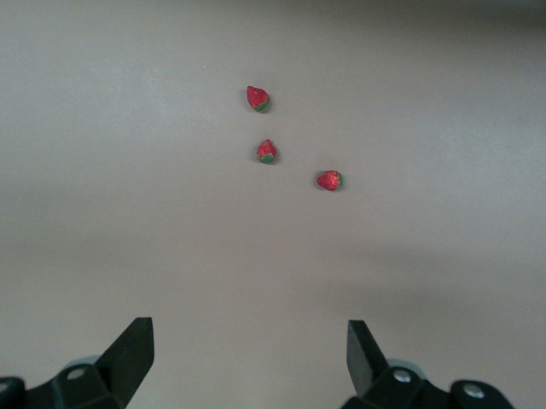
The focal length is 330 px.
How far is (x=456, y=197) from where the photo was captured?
535 millimetres

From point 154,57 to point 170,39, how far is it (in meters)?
0.037

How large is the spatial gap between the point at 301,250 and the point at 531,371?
0.461 metres

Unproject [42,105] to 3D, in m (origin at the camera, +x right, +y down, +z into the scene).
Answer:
(-0.378, -0.164, 0.530)

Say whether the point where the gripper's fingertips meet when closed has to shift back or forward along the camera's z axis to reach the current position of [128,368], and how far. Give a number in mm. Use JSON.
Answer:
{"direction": "back", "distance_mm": 40}

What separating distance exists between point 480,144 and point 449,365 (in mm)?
384

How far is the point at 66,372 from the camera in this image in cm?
10.5

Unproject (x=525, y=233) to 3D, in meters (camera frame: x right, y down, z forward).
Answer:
(0.414, 0.045, 0.539)

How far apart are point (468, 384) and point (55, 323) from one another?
2.244ft

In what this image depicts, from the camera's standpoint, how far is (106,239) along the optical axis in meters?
0.561

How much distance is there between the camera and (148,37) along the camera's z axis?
0.511m

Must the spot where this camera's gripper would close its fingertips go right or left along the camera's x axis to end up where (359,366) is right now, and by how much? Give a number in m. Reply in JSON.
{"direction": "right", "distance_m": 0.043}

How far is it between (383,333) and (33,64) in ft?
2.394

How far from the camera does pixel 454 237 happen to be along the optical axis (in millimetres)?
544

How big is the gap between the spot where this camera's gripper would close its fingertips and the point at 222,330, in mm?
453

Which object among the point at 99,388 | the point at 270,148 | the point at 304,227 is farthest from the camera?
the point at 304,227

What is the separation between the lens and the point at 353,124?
1.716 ft

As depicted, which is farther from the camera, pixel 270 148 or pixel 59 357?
pixel 59 357

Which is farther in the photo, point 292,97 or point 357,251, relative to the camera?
point 357,251

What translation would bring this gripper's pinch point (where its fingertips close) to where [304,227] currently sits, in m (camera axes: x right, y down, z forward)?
(0.060, -0.023, 0.386)

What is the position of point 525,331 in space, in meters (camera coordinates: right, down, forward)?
(0.431, 0.218, 0.565)

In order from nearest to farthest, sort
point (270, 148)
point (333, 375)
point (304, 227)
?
point (270, 148) < point (304, 227) < point (333, 375)

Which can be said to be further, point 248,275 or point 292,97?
point 248,275

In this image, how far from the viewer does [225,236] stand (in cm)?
55.5

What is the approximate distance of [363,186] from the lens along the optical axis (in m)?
0.537

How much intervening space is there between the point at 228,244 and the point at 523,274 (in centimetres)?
49.9

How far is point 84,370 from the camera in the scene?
0.359ft
